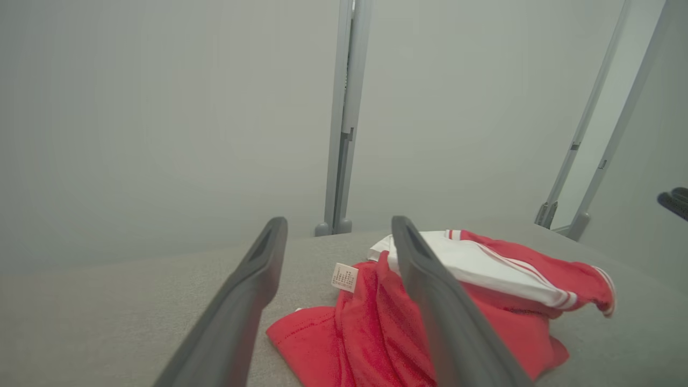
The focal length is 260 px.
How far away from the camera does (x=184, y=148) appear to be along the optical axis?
528 mm

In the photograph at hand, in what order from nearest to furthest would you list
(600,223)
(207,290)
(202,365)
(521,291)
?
(202,365) → (521,291) → (207,290) → (600,223)

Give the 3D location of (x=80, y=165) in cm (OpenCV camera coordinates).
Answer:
(-48.3, -4.1, 46.3)

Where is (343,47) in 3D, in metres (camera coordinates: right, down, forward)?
(-0.002, -0.316, 0.593)

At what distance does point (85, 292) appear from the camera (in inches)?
10.63

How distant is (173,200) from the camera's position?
553mm

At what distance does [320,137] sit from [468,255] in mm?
495

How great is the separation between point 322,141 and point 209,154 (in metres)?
0.252

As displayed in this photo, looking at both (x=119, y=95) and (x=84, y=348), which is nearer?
(x=84, y=348)

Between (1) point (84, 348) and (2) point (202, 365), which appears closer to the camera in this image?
(2) point (202, 365)

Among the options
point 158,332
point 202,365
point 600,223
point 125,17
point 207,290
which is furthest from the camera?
point 600,223

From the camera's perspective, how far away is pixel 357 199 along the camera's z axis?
76.5cm

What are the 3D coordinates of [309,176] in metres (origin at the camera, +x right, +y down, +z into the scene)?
(-0.087, -0.028, 0.666)

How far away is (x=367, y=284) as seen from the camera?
0.242 metres

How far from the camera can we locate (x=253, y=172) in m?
0.606

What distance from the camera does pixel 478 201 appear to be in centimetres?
94.6

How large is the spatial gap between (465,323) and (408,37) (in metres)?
0.716

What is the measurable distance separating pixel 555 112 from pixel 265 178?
1.012 meters

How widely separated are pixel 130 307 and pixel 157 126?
0.369 meters

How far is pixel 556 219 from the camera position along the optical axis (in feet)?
3.573

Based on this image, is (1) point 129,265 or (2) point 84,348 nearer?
(2) point 84,348

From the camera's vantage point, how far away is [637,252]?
0.815 meters

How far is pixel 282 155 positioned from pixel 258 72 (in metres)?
0.183
